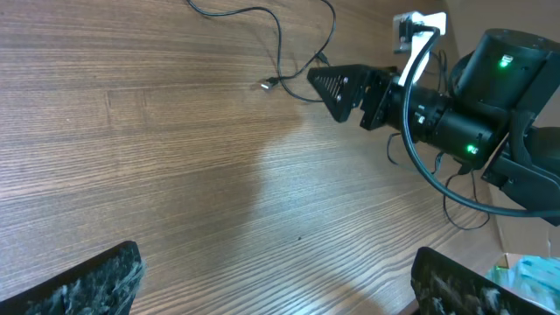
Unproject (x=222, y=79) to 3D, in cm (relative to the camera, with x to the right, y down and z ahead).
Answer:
(-7.8, -10.7, 38.4)

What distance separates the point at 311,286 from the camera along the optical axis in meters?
0.42

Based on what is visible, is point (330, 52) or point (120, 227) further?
point (330, 52)

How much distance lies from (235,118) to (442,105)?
247 mm

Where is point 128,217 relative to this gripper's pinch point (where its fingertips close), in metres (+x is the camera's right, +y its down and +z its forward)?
(-0.159, 0.028, 0.202)

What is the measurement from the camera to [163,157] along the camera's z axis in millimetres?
326

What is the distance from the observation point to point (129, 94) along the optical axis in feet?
1.03

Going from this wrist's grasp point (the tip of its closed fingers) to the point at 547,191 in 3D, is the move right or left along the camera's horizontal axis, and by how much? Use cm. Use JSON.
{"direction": "right", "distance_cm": 22.9}

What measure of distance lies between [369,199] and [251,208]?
0.809ft

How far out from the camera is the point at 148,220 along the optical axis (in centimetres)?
30.7

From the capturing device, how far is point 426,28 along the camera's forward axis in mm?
287

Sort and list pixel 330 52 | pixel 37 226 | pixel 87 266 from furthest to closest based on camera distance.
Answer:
1. pixel 330 52
2. pixel 37 226
3. pixel 87 266

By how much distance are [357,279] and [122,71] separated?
45.8cm

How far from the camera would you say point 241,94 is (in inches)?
15.64

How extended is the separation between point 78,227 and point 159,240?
7.7 cm

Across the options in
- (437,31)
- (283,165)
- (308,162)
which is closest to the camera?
(437,31)

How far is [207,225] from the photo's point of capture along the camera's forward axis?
0.34 metres

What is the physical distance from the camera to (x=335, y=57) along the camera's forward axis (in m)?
0.52

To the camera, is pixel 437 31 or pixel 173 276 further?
pixel 173 276

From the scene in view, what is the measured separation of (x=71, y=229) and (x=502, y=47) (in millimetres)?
418

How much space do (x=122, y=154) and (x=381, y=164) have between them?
44.6 cm

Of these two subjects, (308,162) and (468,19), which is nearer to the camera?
(308,162)

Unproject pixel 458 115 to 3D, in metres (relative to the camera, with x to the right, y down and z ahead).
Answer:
(0.181, -0.044, 0.285)

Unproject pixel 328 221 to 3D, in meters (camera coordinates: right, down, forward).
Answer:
(0.077, 0.102, 0.456)

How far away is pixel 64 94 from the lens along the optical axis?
281mm

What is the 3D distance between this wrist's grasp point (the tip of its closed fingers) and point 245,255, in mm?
290

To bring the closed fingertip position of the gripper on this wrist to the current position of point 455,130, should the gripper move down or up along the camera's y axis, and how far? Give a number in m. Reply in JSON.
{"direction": "up", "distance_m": 0.062}
